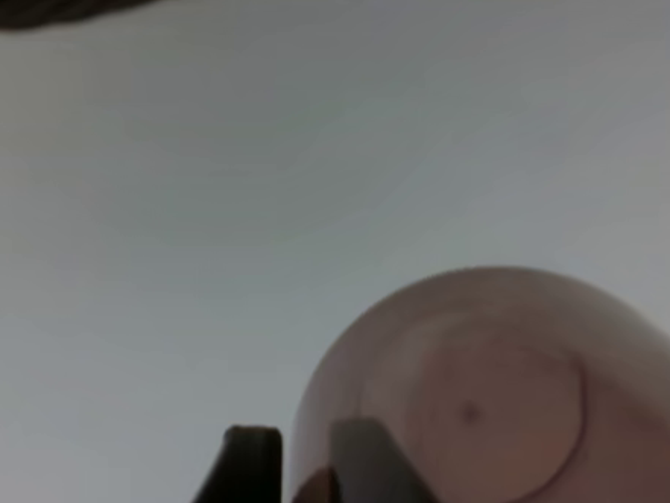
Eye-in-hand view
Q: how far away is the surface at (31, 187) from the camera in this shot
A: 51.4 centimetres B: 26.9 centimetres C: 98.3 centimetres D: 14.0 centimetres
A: B
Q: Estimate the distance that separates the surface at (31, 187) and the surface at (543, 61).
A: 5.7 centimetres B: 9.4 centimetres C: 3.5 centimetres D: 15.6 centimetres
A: D
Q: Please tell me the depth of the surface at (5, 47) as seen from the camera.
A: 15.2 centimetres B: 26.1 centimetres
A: B
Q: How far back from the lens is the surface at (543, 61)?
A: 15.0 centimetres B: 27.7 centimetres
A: B
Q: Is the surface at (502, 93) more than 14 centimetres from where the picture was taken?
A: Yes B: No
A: A
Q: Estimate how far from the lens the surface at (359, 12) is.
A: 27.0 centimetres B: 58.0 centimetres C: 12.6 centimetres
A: A
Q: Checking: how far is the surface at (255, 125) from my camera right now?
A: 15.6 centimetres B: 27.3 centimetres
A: B
